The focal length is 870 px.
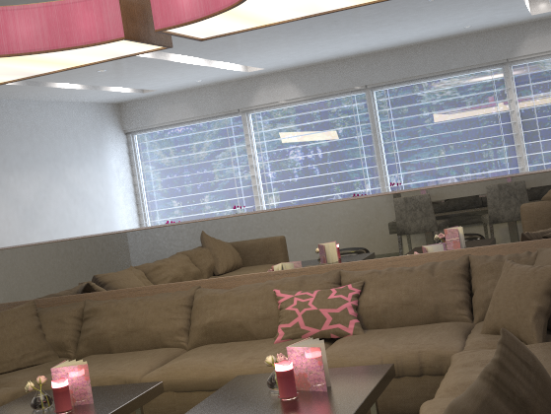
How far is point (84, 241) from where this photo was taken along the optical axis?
508 cm

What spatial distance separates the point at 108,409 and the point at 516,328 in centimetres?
163

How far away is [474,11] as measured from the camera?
28.5 feet

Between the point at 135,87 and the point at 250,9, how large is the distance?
718cm

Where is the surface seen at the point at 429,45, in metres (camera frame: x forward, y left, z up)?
(10.67, -1.91, 2.00)

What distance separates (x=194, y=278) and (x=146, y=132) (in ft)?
25.1

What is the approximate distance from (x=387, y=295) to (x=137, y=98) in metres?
8.31

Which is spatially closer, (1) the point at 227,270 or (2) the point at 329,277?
(2) the point at 329,277

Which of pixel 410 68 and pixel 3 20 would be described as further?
pixel 410 68

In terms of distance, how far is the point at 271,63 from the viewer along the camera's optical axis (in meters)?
10.4

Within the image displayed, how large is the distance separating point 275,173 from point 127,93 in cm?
223

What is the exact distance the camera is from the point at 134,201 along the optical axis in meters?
12.3

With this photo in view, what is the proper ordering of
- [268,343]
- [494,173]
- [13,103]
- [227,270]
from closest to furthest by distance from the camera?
1. [268,343]
2. [227,270]
3. [13,103]
4. [494,173]

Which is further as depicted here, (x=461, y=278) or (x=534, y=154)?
(x=534, y=154)

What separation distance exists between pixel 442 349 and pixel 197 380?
43.4 inches

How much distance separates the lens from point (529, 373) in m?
1.31

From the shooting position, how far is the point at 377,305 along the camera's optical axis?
13.6 ft

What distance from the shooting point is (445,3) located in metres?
7.92

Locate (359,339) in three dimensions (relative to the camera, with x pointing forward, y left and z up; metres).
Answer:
(3.98, -0.38, -0.60)

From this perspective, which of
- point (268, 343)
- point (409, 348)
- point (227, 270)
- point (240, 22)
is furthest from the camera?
point (227, 270)

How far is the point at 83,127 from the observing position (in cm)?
1129

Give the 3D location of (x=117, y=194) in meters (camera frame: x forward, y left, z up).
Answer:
(11.89, 2.14, 0.17)

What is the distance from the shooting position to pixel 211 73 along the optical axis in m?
10.4
